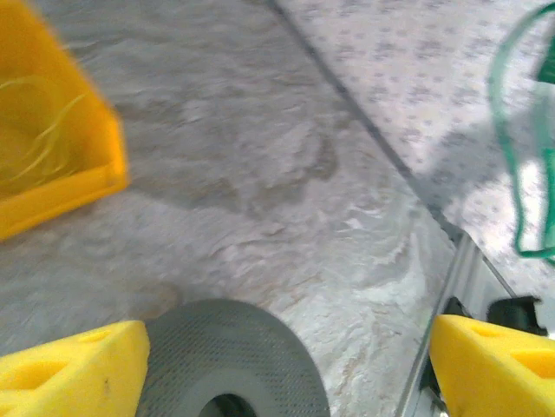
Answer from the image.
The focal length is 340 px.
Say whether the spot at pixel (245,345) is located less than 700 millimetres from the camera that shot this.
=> yes
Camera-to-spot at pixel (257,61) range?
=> 593 millimetres
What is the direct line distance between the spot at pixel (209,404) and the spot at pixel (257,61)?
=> 527 millimetres
